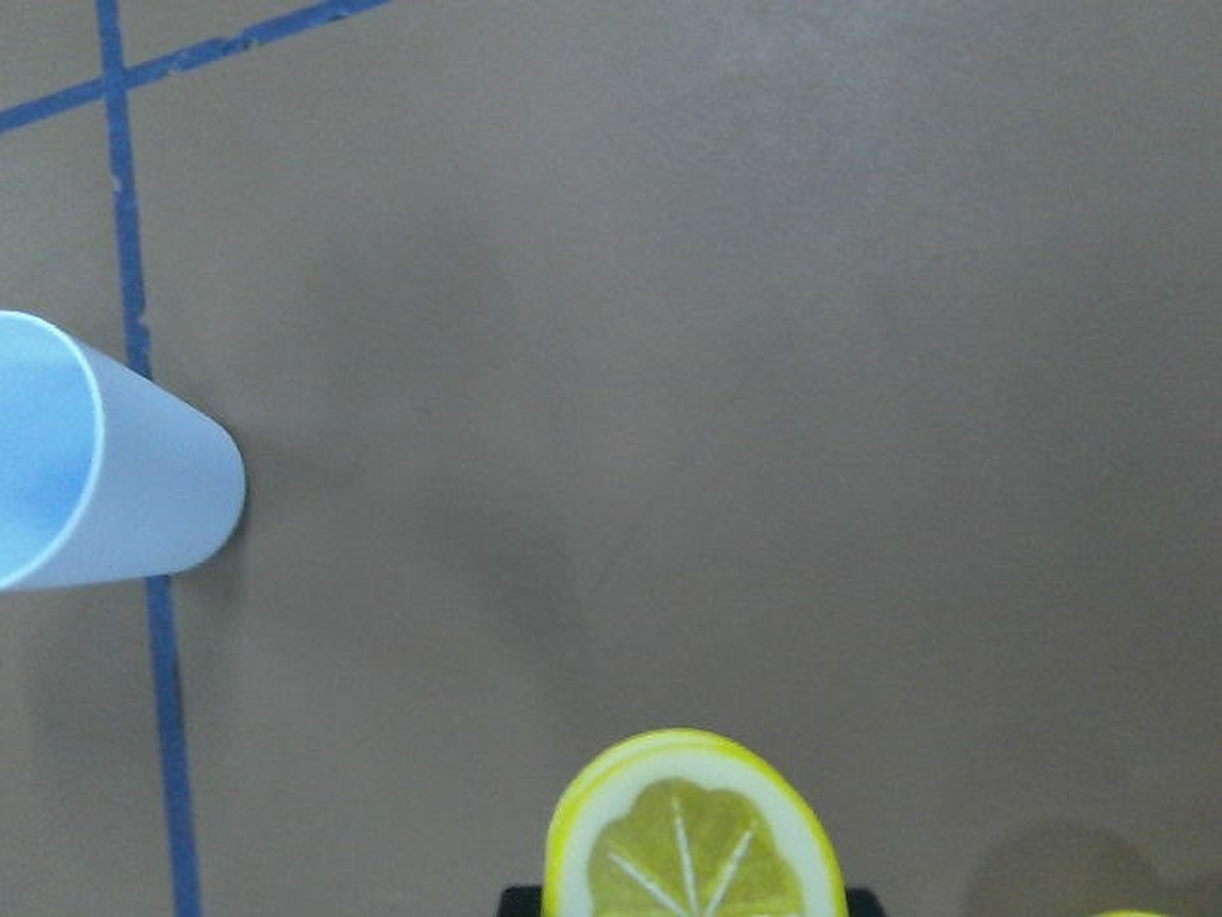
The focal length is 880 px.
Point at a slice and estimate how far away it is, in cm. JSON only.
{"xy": [676, 826], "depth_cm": 13.1}
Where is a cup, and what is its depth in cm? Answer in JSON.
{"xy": [121, 482], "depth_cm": 23.8}
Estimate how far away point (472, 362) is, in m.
0.301
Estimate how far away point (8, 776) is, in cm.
30.7
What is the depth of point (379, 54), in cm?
32.9
